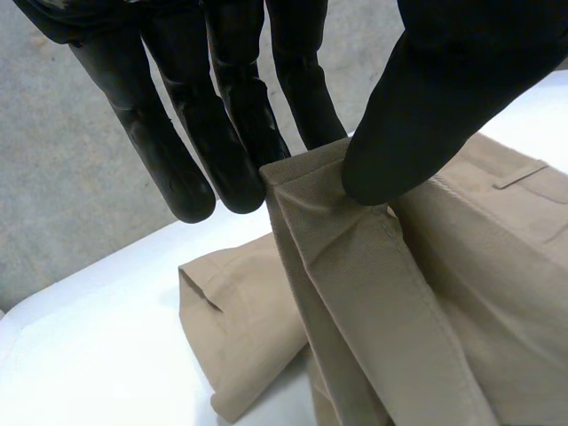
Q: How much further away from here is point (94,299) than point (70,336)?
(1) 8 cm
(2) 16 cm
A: (1)
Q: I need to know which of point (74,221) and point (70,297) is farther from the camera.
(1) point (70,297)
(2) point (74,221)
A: (2)
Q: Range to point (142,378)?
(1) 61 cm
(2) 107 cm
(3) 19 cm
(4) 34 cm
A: (4)
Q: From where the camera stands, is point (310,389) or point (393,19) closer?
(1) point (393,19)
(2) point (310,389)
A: (2)
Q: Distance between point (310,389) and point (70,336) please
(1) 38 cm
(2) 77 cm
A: (1)
